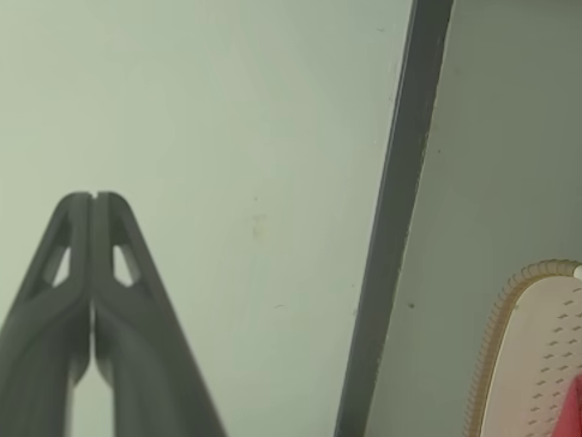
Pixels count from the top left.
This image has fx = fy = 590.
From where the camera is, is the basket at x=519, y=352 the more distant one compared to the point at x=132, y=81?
No

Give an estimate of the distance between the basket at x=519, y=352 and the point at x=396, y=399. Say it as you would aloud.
Eighteen inches

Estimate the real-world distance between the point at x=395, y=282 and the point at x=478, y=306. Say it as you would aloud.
Six inches

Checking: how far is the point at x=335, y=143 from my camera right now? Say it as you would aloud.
Thirty inches

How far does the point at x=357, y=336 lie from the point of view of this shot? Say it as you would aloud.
Thirty-seven inches

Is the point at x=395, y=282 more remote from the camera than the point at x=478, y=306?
Yes

